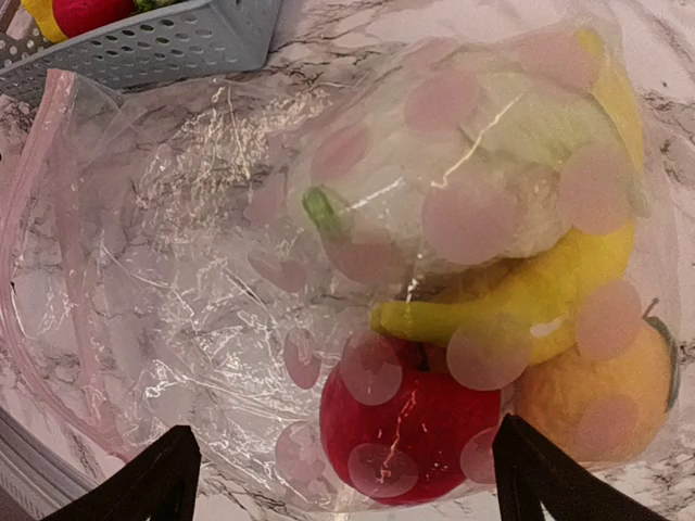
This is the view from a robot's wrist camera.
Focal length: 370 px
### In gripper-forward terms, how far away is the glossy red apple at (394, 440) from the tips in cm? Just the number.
1.2

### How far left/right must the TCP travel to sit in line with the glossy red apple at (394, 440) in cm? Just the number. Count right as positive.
+1.6

